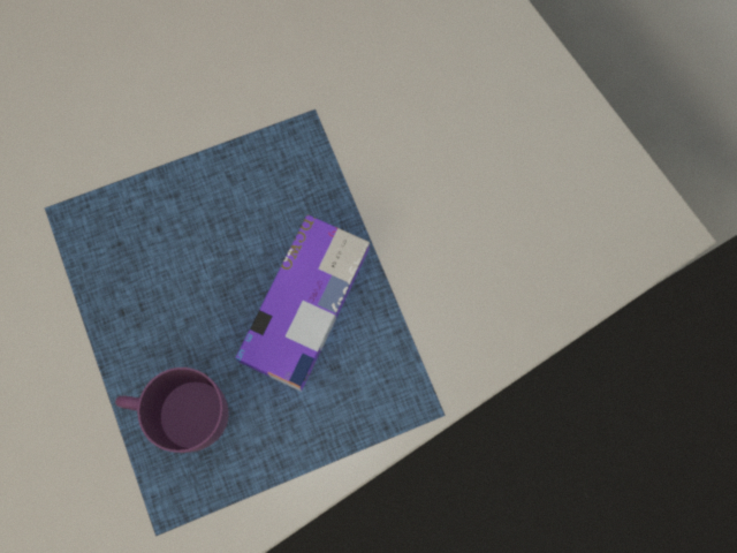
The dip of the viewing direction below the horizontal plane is 77 degrees.
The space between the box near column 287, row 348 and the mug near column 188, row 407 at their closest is 2.9cm.
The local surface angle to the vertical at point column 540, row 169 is 90 degrees.
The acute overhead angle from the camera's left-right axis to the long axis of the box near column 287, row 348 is 65 degrees.
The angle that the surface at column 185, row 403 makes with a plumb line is 90 degrees.
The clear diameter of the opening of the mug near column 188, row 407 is 6.9cm.
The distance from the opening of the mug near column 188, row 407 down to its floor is 6.9cm.
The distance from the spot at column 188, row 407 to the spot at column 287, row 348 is 11.0cm.
